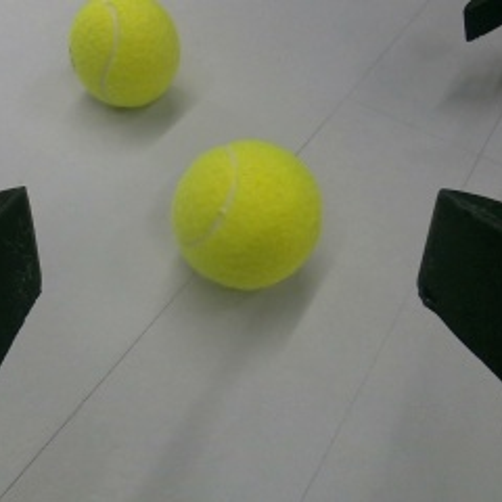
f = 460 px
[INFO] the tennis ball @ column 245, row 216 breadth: 6.3 cm
